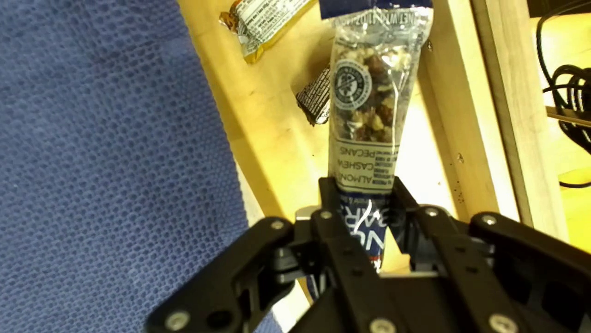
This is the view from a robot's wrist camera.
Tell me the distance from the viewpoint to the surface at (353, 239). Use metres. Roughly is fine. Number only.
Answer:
0.10
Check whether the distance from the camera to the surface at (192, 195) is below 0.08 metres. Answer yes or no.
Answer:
No
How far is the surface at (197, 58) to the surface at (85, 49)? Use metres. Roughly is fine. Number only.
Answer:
0.05
